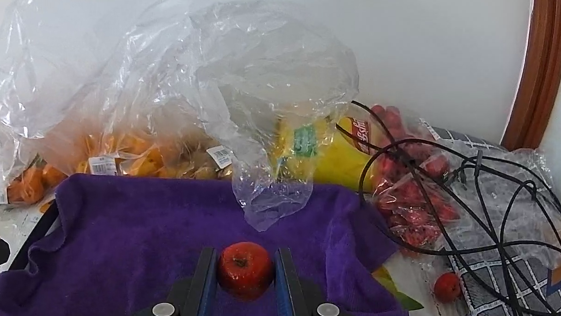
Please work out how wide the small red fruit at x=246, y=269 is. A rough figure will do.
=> 23mm
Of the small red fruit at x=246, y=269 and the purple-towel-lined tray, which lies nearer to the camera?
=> the small red fruit
